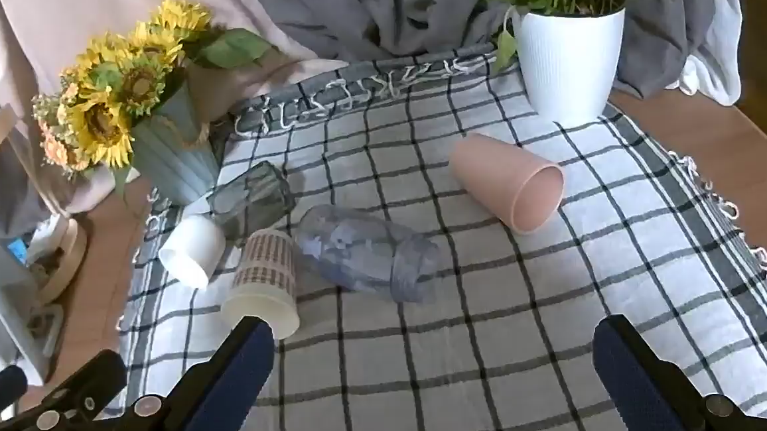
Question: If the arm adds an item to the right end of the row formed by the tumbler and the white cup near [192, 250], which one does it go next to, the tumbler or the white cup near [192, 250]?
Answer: the tumbler

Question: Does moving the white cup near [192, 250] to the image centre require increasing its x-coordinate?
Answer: yes

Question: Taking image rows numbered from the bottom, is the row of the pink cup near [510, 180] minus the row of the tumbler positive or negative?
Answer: positive

